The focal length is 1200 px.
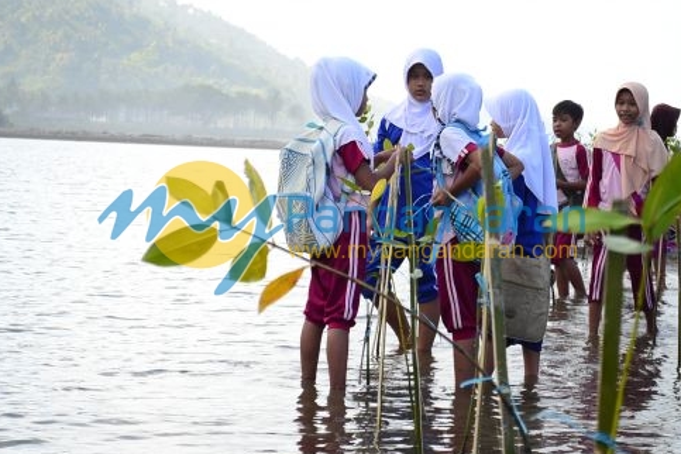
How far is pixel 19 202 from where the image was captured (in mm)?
25556

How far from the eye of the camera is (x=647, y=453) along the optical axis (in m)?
5.36

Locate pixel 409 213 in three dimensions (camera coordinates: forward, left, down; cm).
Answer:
(433, -25, -5)

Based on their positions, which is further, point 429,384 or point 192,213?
point 429,384

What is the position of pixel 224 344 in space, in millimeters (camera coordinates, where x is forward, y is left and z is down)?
(8656, 837, 852)

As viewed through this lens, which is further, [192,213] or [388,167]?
[388,167]

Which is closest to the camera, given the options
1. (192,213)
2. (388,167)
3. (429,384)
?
(192,213)

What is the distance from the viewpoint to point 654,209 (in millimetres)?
1799

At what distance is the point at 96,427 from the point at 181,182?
395cm

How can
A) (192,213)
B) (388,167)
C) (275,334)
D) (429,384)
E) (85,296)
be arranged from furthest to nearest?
(85,296) > (275,334) > (429,384) > (388,167) > (192,213)

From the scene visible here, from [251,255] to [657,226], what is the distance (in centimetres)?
78

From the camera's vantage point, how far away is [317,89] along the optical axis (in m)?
6.01

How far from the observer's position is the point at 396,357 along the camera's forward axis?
8014mm

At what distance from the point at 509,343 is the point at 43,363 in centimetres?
293

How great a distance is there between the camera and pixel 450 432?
5709 mm

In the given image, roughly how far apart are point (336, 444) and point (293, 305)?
6137 mm

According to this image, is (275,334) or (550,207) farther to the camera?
(275,334)

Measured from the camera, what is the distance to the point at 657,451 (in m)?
5.39

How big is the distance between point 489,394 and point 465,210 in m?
0.92

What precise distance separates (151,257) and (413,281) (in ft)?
8.53

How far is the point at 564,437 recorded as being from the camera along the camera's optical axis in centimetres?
566

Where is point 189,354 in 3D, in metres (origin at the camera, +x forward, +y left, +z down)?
(8.12, 1.02, 0.87)

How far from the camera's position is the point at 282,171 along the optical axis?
19.5 feet
